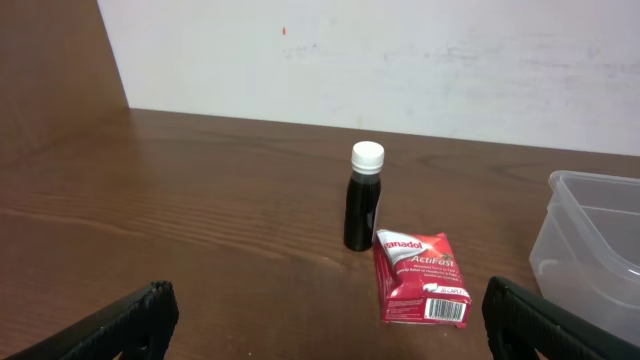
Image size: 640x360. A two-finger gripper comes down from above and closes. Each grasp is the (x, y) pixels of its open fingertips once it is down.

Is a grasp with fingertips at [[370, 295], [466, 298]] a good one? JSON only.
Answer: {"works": true}

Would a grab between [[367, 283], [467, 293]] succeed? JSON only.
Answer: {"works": true}

